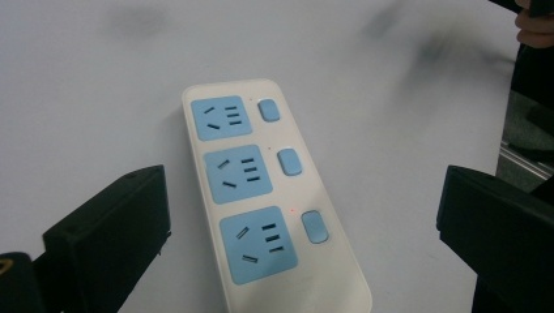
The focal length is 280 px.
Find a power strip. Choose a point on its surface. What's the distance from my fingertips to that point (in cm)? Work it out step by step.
Where the fingertips would meet: pixel (301, 175), depth ~ 11.4 cm
Power strip: pixel (292, 271), depth ~ 14.1 cm
Forward = object depth - fingertip depth = 14.1 - 11.4 = 2.7 cm
Right of the fingertips ~ -0.2 cm
Down from the fingertips ~ 5.0 cm
Straight-line distance = sqrt(forward**2 + right**2 + down**2) = sqrt(2.7**2 + (-0.2)**2 + 5.0**2) = 5.7 cm
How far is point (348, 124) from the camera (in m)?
0.241
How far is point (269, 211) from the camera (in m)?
0.155
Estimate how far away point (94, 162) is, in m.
0.186
